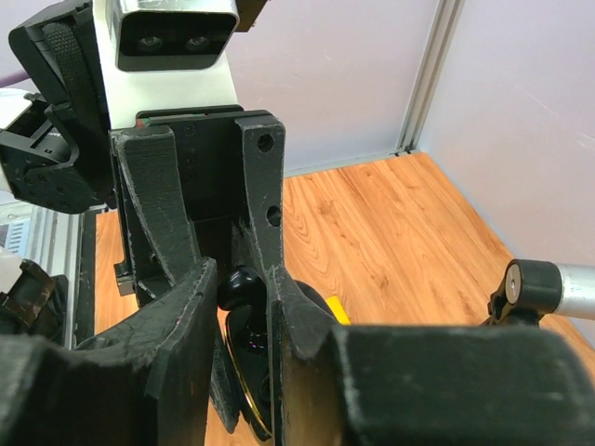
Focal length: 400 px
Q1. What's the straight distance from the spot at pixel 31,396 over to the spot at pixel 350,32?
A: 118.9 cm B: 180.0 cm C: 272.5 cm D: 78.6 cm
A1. D

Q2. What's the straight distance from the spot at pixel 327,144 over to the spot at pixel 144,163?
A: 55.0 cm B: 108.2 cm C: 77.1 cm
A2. C

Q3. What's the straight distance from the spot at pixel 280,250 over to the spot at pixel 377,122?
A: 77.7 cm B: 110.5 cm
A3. A

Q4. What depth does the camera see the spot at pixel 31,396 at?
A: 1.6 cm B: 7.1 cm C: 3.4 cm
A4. C

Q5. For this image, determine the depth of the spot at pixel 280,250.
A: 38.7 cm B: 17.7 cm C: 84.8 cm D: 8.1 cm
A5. B

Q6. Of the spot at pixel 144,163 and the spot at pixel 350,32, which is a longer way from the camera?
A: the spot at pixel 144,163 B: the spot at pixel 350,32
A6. B

